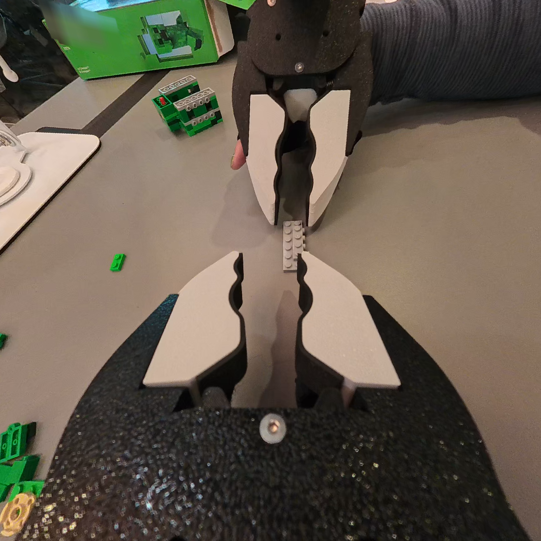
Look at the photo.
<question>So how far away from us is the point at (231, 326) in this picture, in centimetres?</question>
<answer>Somewhere near 7.9 centimetres.</answer>
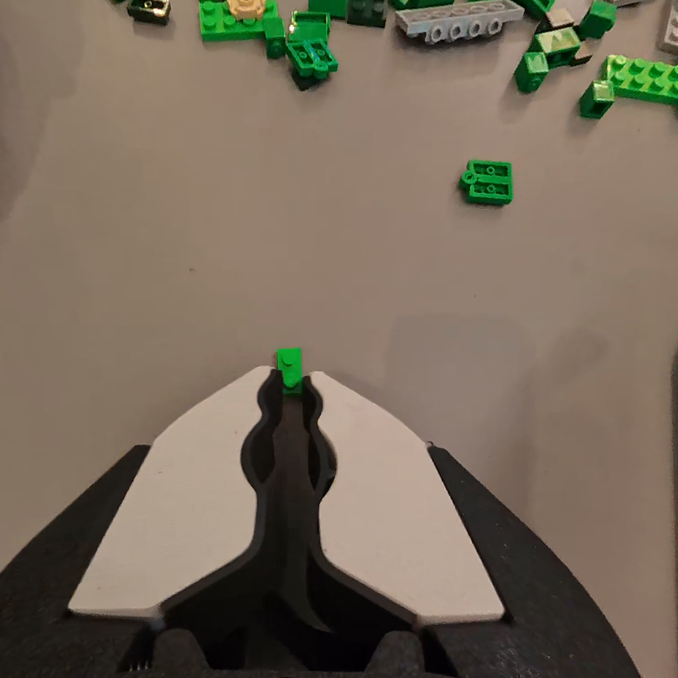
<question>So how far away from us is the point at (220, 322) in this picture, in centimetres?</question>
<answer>Somewhere near 15.2 centimetres.</answer>
